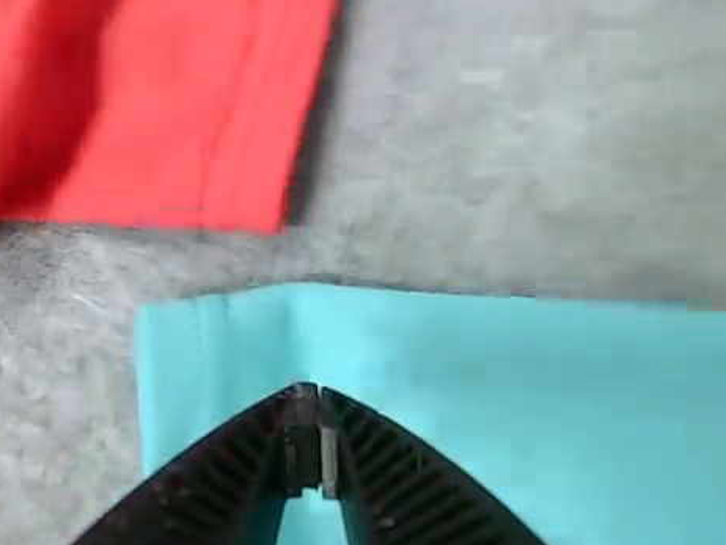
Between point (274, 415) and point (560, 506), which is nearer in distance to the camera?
point (274, 415)

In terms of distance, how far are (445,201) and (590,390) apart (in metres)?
0.06

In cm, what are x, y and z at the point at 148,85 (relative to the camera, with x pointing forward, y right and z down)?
(15.9, -4.8, -4.2)

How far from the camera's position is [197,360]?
0.16m

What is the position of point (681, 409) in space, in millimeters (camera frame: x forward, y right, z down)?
(173, 76, 33)

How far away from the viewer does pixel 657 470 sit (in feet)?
0.57

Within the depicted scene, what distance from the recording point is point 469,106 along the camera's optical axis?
167 millimetres

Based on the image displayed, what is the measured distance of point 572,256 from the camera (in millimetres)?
172

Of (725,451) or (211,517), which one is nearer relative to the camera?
(211,517)

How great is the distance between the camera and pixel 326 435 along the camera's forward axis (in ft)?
0.38

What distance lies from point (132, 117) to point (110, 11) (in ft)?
0.07

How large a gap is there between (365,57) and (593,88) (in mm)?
53

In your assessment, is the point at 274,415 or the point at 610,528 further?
the point at 610,528

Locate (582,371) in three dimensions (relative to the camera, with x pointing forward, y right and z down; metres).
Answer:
(0.170, 0.052, 0.023)

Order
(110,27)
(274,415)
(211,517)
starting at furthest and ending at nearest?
(110,27) > (274,415) > (211,517)

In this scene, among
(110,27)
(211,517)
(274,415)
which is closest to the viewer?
(211,517)

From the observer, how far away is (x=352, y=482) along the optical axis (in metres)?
0.10

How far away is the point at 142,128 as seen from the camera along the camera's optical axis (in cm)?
15.9

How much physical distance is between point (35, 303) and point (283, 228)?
0.201 ft

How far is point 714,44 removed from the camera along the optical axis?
0.553ft

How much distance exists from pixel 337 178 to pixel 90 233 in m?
0.06

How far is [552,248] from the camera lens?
17.1 cm

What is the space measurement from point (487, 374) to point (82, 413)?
97 mm
